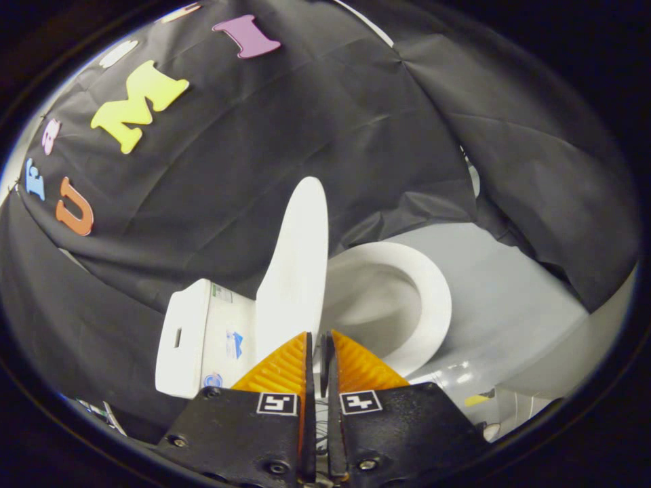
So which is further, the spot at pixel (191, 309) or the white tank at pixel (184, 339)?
The spot at pixel (191, 309)

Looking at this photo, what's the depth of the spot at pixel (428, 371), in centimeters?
50.2 cm

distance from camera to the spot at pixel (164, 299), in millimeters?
1079 mm

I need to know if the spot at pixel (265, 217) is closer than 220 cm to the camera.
Yes

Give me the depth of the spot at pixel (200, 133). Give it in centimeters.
60.1 cm

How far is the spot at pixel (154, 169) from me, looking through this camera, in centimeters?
62.5 cm

